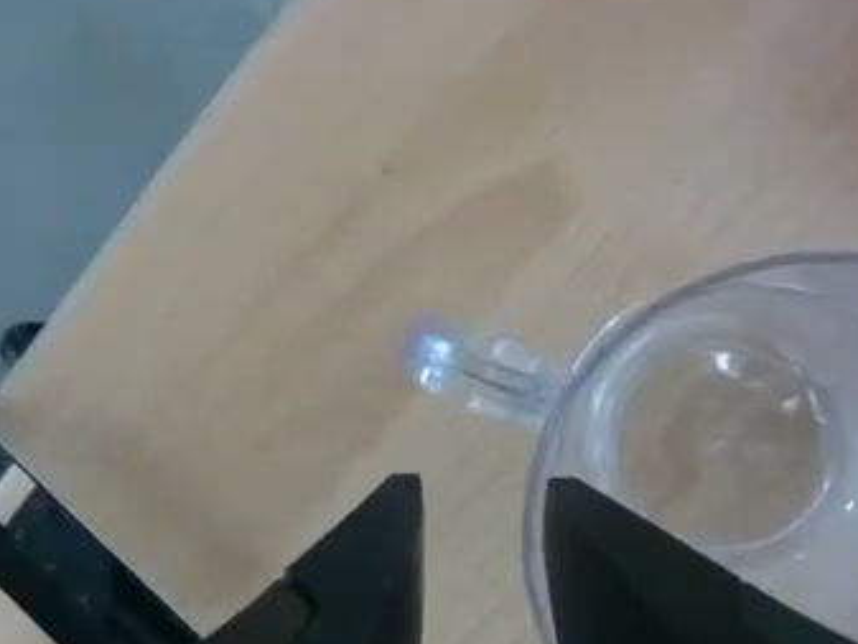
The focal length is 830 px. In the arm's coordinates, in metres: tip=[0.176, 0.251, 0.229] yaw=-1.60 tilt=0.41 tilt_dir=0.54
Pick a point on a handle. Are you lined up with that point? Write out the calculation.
Handle: at (472, 367)
Where the gripper would land: (548, 435)
Gap right in the picture ≈ -0.022 m
Gap up in the picture ≈ 0.018 m
Picture right, in the arm's axes = (cos(yaw), sin(yaw)) = (cos(-1.60), sin(-1.60)) = (-0.029, -1.000)
Picture up, in the arm's axes = (-sin(yaw), cos(yaw)) = (1.000, -0.029)
Move = gap right · picture right + gap up · picture up = -0.022 · (-0.029, -1.000) + 0.018 · (1.000, -0.029) = (0.019, 0.021) m
New position = tip + move = (0.176, 0.251) + (0.019, 0.021) = (0.195, 0.272) m
Distance to move = √(0.019² + 0.021²) = 0.028 m
Lined up (within 0.02 m)? 0.028 ≥ 0.02, so no
